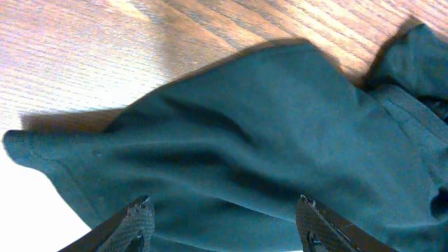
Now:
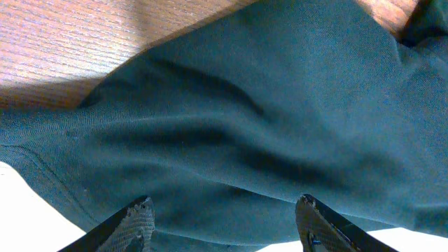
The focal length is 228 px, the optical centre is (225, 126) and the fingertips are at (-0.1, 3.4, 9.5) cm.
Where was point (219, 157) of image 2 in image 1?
[213, 175]
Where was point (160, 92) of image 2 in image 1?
[168, 121]
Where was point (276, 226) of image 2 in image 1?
[259, 237]
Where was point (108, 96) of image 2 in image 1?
[127, 123]
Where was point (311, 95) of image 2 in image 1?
[290, 127]
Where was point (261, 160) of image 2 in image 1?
[248, 179]
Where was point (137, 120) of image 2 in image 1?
[149, 142]
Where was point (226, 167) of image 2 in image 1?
[218, 183]
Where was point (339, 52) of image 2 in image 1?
[310, 94]
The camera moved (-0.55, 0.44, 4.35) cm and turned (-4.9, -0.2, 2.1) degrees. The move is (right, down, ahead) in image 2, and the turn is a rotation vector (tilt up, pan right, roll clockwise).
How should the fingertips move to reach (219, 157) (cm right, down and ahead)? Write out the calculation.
Same point in image 1: (213, 175)
Lens distortion: small
Corrected for the turn = (213, 175) rotated by (4.9, 0.2, -2.1) degrees = (215, 155)
Disparity in x = 215 - 219 = -4 px, too small to triangulate
Depth ~ 18.2 cm
Right of the camera = (x - centre x) * depth / focal length = (219 - 225) * 18.2 / 228 = -0.5 cm
Down from the camera = (y - centre y) * depth / focal length = (157 - 126) * 18.2 / 228 = 2.5 cm
Offset = (right, down, depth) - fingertips = (-0.5, 2.5, 18.2) - (-0.1, 3.4, 9.5) = (-0.4, -0.9, 8.7) cm
Would the fingertips close on that exact spot? no
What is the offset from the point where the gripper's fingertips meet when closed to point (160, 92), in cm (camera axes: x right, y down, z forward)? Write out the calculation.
Same point in image 1: (168, 121)
Lens distortion: small, but the point shifts too little to triangulate reliably
Depth ~ 16.0 cm
Right of the camera = (x - centre x) * depth / focal length = (160 - 225) * 16.0 / 228 = -4.6 cm
Down from the camera = (y - centre y) * depth / focal length = (92 - 126) * 16.0 / 228 = -2.4 cm
Offset = (right, down, depth) - fingertips = (-4.6, -2.4, 16.0) - (-0.1, 3.4, 9.5) = (-4.5, -5.8, 6.5) cm
Would the fingertips close on that exact spot? no
